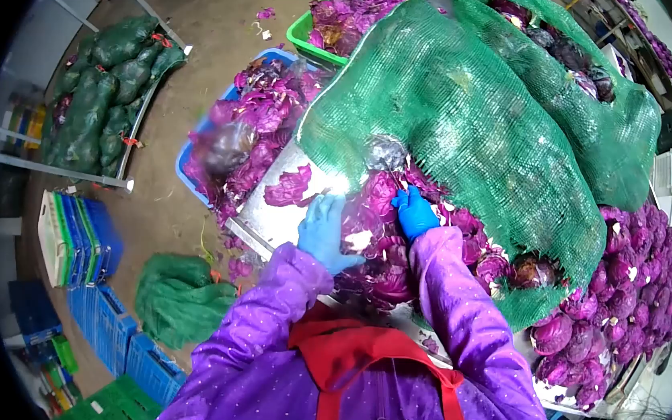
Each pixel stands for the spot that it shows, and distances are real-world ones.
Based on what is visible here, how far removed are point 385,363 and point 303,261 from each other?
18.2 cm

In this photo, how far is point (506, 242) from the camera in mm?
468

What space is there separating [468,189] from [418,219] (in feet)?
0.432

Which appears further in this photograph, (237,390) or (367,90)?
(367,90)

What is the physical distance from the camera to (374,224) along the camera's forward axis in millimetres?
429

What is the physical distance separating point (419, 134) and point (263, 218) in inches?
14.84

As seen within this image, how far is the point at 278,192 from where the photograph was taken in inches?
20.63

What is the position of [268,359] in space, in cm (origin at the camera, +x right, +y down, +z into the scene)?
(-8.7, 18.5, 26.0)

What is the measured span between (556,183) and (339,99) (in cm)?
46.5

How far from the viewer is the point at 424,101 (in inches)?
17.12

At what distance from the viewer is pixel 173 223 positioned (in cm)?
128.8

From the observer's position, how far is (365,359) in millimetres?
223

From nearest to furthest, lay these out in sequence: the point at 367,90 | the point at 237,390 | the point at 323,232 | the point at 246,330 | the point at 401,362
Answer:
1. the point at 237,390
2. the point at 401,362
3. the point at 246,330
4. the point at 323,232
5. the point at 367,90

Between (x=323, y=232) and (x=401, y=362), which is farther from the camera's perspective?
(x=323, y=232)

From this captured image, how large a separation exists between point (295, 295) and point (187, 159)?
689 mm

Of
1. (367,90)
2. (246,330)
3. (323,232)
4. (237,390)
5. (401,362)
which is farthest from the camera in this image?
(367,90)

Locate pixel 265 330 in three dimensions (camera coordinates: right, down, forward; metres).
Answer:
(-0.102, 0.170, 0.311)

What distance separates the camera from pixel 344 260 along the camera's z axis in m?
0.395

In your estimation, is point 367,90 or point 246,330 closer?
point 246,330

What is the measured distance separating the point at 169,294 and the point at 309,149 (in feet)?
3.606

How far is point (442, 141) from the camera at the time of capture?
423 millimetres

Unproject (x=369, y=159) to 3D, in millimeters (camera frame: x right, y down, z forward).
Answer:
(69, -106, 510)

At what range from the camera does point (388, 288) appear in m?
0.494
